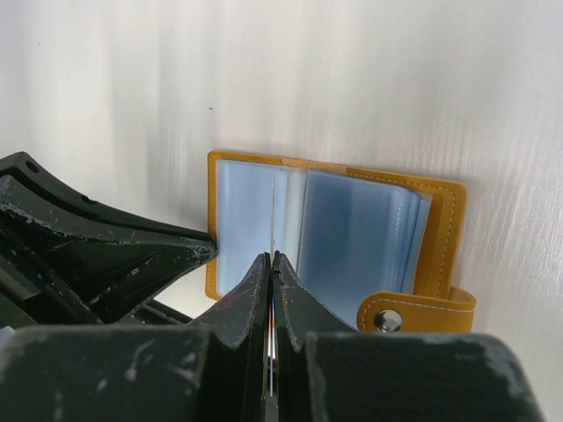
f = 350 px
Depth check: is the spot at <3, 131> in front of the spot at <252, 90> from the camera's point of view? Format: JSON

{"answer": false}

Let me know the depth of the spot at <266, 63>. I need it in cm. Format: JSON

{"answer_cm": 20}

what's the gap in depth from the spot at <233, 323> to the spot at <12, 276>
I need it in cm. Format: JSON

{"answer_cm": 8}

Next: the spot at <259, 288> or the spot at <410, 196>, which is closer to the camera? Format: JSON

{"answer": "spot at <259, 288>"}

dist the spot at <259, 288> to the spot at <12, 276>? I need it in cm. Format: JSON

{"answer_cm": 13}

